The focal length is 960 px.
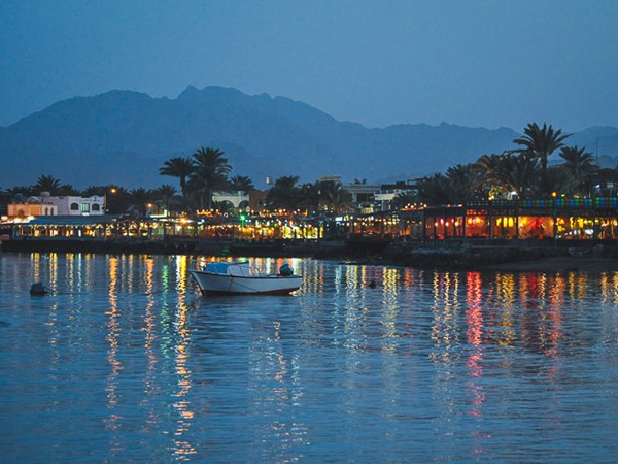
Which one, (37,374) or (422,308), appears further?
(422,308)

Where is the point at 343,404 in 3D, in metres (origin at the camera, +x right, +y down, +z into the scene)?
(0.86, 4.30, 23.93)

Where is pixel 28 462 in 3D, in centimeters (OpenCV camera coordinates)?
(-538, 441, 1846)

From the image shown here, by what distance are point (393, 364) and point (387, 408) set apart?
7440 millimetres

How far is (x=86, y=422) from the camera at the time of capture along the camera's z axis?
21835 millimetres

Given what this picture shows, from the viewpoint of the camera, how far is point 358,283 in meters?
75.1

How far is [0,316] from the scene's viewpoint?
4749cm

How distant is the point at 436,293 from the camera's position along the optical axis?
63.2m

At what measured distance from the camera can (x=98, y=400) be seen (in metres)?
24.4

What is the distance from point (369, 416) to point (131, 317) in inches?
1057

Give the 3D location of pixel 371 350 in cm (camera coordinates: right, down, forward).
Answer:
(224, 424, 3444)

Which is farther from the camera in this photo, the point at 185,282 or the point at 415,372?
the point at 185,282

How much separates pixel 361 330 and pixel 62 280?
146ft

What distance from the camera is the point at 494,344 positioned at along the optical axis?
36.0 metres

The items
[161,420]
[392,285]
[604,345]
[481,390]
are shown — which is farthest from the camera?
[392,285]

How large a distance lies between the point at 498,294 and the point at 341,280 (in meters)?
18.7

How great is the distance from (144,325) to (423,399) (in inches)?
840

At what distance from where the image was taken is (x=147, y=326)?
1687 inches

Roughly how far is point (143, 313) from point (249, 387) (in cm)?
2380

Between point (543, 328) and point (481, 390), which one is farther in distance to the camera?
point (543, 328)

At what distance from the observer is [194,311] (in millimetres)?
50022

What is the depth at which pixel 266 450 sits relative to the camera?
19294 mm

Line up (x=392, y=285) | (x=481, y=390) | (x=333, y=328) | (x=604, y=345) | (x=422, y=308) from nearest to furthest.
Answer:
(x=481, y=390), (x=604, y=345), (x=333, y=328), (x=422, y=308), (x=392, y=285)
